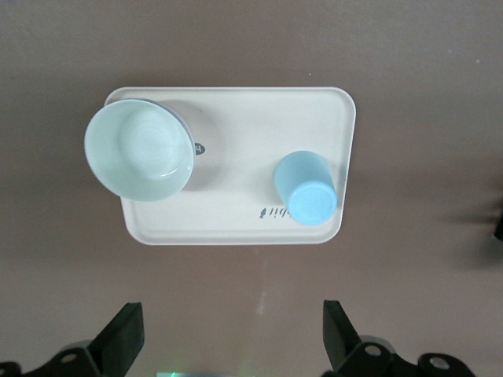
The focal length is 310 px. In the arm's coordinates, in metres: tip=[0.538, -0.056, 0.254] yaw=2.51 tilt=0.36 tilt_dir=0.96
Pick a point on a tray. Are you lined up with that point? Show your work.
Tray: at (245, 129)
Spot straight below the gripper: (244, 154)
Gap right in the image ≈ 0.003 m
Gap up in the image ≈ 0.033 m
Image right, in the arm's axes = (cos(yaw), sin(yaw)) = (cos(2.51), sin(2.51)) = (-0.807, 0.590)
Image up, in the arm's axes = (-sin(yaw), cos(yaw)) = (-0.590, -0.807)
Move = gap right × image right + gap up × image up = 0.003 × (-0.807, 0.590) + 0.033 × (-0.590, -0.807) = (-0.022, -0.025) m
Goal = tip + move = (0.538, -0.056) + (-0.022, -0.025) = (0.516, -0.081) m
Distance to move = √((-0.022)² + (-0.025)²) = 0.033 m
Lined up (within 0.02 m)? 0.033 ≥ 0.02, so no
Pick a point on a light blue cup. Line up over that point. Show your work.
Light blue cup: at (302, 180)
Spot straight below the gripper: (244, 154)
Gap right in the image ≈ 0.066 m
Gap up in the image ≈ -0.005 m
Image right, in the arm's axes = (cos(yaw), sin(yaw)) = (cos(2.51), sin(2.51)) = (-0.807, 0.590)
Image up, in the arm's axes = (-sin(yaw), cos(yaw)) = (-0.590, -0.807)
Move = gap right × image right + gap up × image up = 0.066 × (-0.807, 0.590) + (-0.005) × (-0.590, -0.807) = (-0.050, 0.043) m
Goal = tip + move = (0.538, -0.056) + (-0.050, 0.043) = (0.488, -0.013) m
Distance to move = √((-0.050)² + 0.043²) = 0.066 m
Lined up already (within 0.02 m)? 0.066 ≥ 0.02, so no
